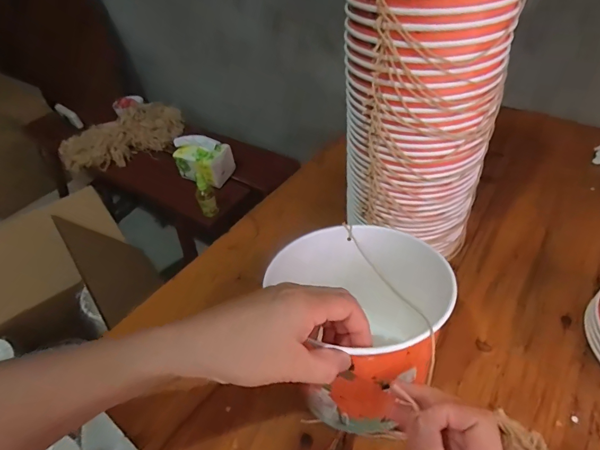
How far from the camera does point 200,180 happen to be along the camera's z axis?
86.7 centimetres

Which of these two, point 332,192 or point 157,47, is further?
point 157,47

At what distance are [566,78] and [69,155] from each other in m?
1.236

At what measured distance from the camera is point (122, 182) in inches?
47.94

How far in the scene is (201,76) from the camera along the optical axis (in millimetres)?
1204

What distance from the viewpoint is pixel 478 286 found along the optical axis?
18.73 inches

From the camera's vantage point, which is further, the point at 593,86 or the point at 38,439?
the point at 593,86

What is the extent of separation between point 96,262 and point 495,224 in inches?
29.13

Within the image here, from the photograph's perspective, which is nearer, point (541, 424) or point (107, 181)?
point (541, 424)

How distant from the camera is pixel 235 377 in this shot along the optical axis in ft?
0.757

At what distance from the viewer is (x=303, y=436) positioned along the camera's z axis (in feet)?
1.231

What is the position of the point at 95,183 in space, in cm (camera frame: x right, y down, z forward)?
(-65.5, -13.3, 119.9)

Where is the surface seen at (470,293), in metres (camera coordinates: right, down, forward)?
(0.214, 0.086, 0.470)

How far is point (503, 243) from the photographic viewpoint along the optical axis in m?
0.525

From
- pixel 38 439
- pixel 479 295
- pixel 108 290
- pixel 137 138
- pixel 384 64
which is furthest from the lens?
pixel 137 138

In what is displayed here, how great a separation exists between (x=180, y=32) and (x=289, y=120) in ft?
1.411

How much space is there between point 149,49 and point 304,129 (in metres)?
0.561

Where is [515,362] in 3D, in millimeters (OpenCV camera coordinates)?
(233, 149, 404)

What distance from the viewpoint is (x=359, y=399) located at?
31.5 cm

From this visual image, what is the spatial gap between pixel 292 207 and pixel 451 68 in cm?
33.1

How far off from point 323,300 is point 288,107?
96.5cm

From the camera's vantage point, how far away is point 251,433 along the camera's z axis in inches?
14.95

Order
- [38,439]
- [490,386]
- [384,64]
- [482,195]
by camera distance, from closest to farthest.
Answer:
[38,439] → [384,64] → [490,386] → [482,195]
